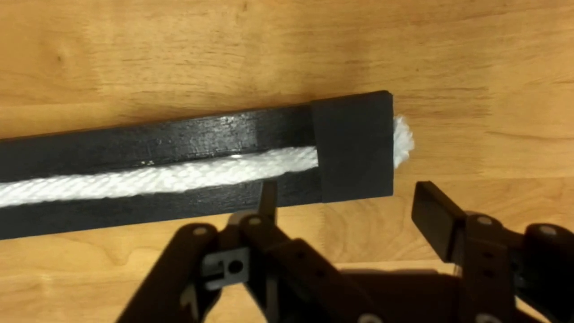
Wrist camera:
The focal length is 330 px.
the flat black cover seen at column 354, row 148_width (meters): 0.048
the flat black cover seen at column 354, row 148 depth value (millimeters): 212
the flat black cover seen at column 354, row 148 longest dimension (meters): 0.069
